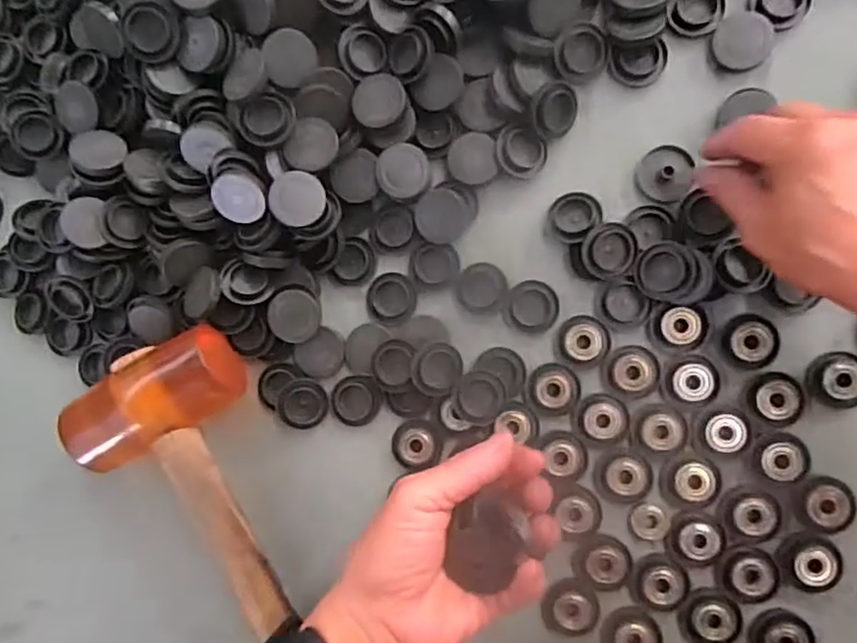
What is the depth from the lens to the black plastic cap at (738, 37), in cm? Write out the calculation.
Opposite edges: (710, 41), (774, 41)
Physical size parallel to the image plane ≈ 3.7 cm
Apparent size = 774 - 710 = 64 px
Focal length ≈ 640 px
Depth = focal length × physical size / apparent size = 640 × 3.7 / 64 = 37.0 cm
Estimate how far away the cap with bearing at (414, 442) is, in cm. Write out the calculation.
Opposite edges: (391, 445), (443, 445)
Physical size parallel to the image plane ≈ 3.3 cm
Apparent size = 443 - 391 = 52 px
Depth = focal length × physical size / apparent size = 640 × 3.3 / 52 = 40.6 cm
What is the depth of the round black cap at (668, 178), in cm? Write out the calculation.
Opposite edges: (633, 175), (694, 175)
Physical size parallel to the image plane ≈ 3.6 cm
Apparent size = 694 - 633 = 61 px
Depth = focal length × physical size / apparent size = 640 × 3.6 / 61 = 37.8 cm
